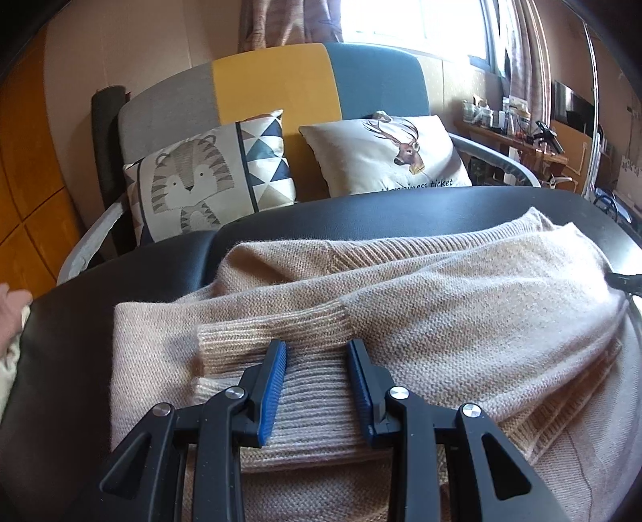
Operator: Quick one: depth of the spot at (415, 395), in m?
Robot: around 0.076 metres
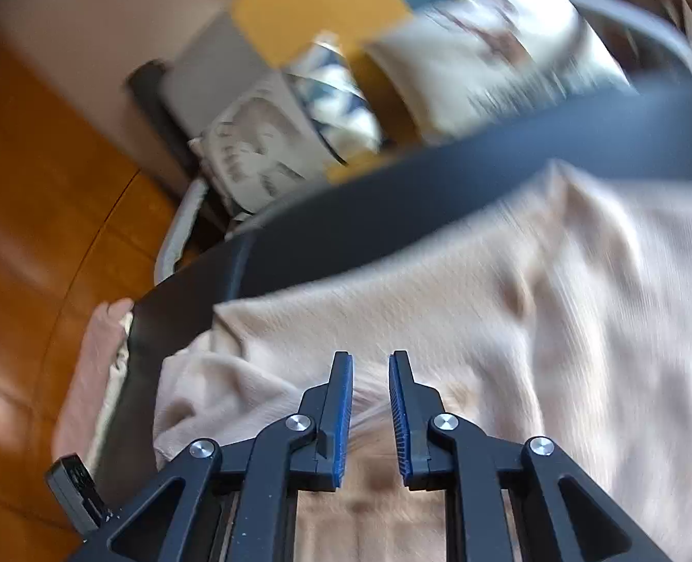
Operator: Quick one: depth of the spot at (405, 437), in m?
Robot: around 0.076 metres
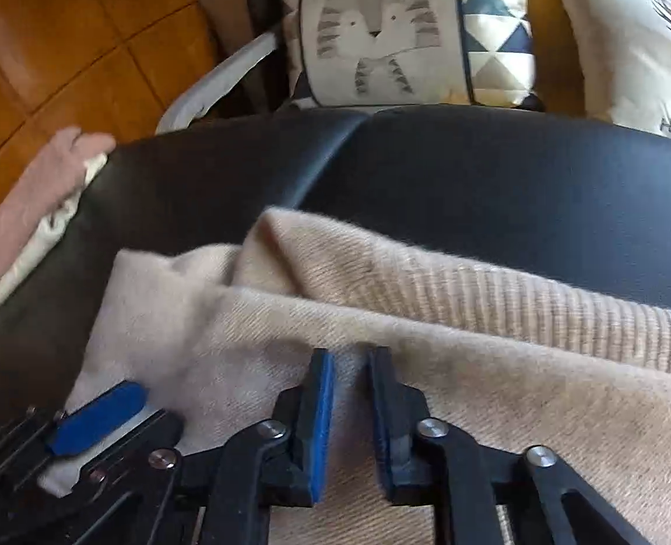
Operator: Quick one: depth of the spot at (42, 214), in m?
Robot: around 0.335 metres
